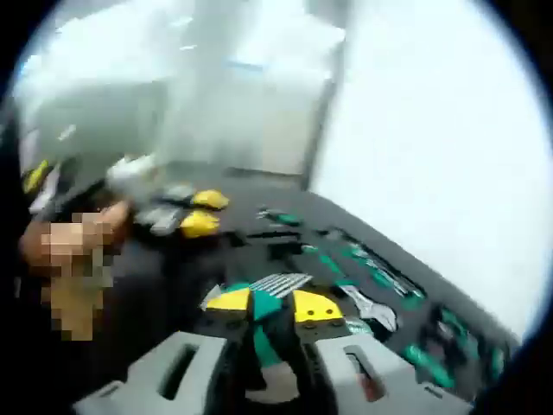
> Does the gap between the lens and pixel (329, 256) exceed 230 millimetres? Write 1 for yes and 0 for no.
1
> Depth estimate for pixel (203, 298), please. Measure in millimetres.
165
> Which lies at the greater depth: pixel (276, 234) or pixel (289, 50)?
pixel (289, 50)
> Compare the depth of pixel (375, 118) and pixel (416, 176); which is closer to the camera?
pixel (416, 176)
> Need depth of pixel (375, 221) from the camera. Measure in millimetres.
563
